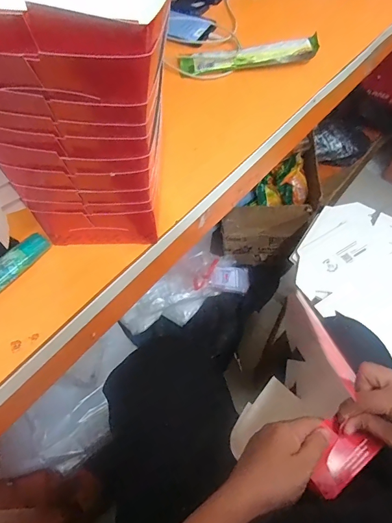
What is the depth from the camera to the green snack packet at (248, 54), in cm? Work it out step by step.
Edges: (179, 70), (319, 46)
Actual size across the view: about 20.9 cm
Size in the image = sqrt((319 - 179)^2 + (70 - 46)^2) = 142 px
Focal length: about 370 px
Distance = focal length * actual size / size in the image = 370 * 20.9 / 142 = 54.5 cm
